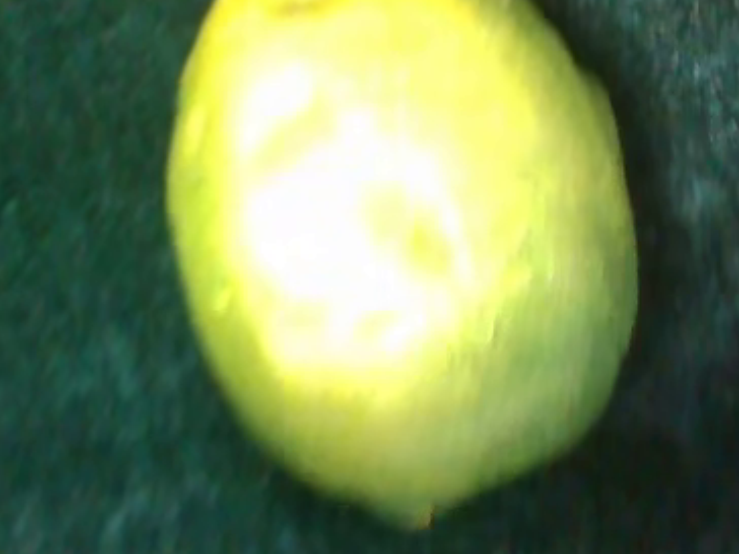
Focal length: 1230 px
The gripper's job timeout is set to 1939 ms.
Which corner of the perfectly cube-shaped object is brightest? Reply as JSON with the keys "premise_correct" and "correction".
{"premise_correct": false, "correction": "The object is not a cube; it is a rounded oval with no corners."}
Let me know the depth of the fruit at (400, 208). Answer in mm. Return JSON.
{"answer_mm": 147}
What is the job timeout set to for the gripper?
The job timeout is set to 1939 ms.
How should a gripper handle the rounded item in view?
Grip it gently around its sides with even pressure so that it isn't squashed or bruised.
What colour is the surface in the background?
The background surface is dark green.
